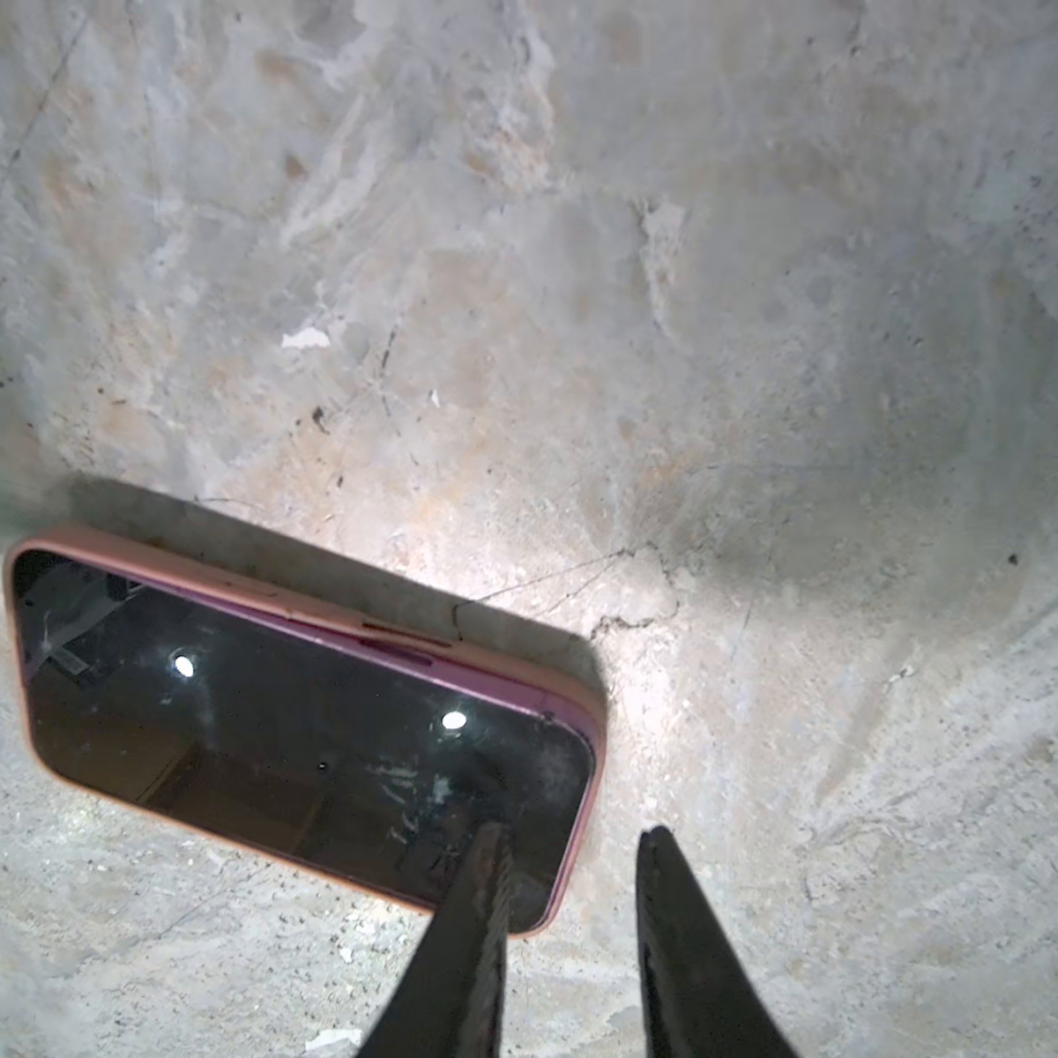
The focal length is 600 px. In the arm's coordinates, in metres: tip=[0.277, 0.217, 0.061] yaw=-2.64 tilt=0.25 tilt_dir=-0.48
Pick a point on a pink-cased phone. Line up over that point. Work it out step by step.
Pink-cased phone: at (502, 681)
Spot straight below the gripper: (593, 682)
Gap right in the picture ≈ -0.021 m
Gap up in the picture ≈ 0.002 m
Picture right, in the arm's axes = (cos(yaw), sin(yaw)) = (cos(-2.64), sin(-2.64)) = (-0.877, -0.481)
Picture up, in the arm's axes = (-sin(yaw), cos(yaw)) = (0.481, -0.877)
Move = gap right × picture right + gap up × picture up = -0.021 × (-0.877, -0.481) + 0.002 × (0.481, -0.877) = (0.019, 0.008) m
Target = tip + move = (0.277, 0.217) + (0.019, 0.008) = (0.296, 0.225) m
Length of the move = √(0.019² + 0.008²) = 0.021 m
Lined up to begin with (within 0.02 m)? 0.021 ≥ 0.02, so no
